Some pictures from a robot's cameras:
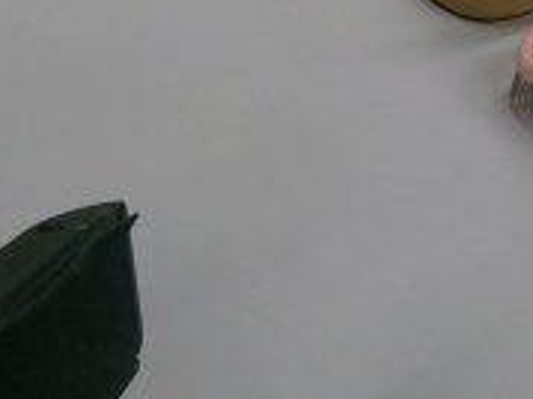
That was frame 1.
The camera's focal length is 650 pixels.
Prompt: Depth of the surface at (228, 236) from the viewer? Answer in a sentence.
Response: Its depth is about 21.3cm.

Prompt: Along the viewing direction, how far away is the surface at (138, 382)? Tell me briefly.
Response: Around 17.4cm.

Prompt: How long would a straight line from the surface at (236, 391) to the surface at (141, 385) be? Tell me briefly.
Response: Approximately 2.4cm.

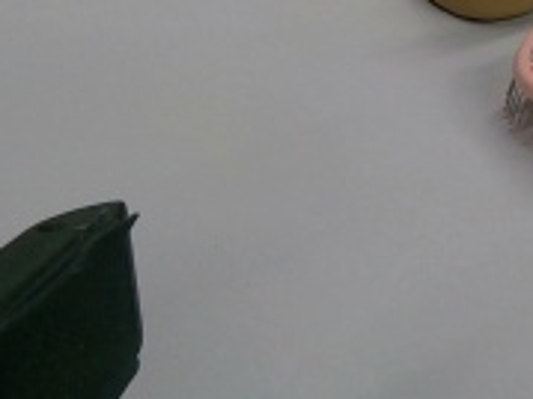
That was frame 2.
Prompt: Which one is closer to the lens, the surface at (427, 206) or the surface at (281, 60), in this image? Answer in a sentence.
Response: The surface at (427, 206) is in front.

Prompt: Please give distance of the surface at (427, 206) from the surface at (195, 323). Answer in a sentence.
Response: It comes to 9.1cm.

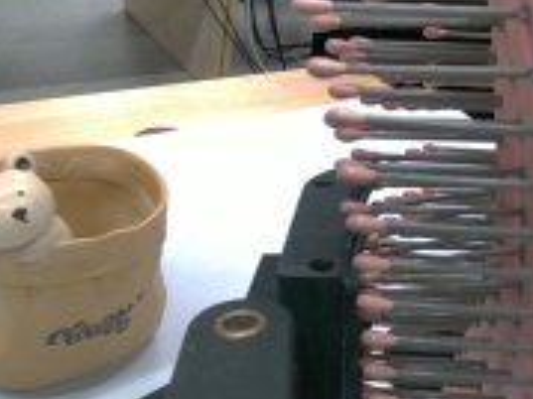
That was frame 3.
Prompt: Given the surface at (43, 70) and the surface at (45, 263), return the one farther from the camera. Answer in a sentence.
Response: I think the surface at (43, 70).

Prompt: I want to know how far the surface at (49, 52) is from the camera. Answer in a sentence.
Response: It's roughly 185.8cm from the lens.

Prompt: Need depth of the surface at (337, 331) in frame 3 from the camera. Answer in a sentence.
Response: The depth is 8.3cm.

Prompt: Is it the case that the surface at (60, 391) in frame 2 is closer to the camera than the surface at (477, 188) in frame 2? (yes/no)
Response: Yes

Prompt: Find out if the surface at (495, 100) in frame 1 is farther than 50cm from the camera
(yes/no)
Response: No

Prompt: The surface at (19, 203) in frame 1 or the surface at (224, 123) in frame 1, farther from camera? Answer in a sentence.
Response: I'd go with the surface at (224, 123) in frame 1.

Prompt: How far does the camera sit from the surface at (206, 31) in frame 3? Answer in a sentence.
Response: It's about 174.1cm away.

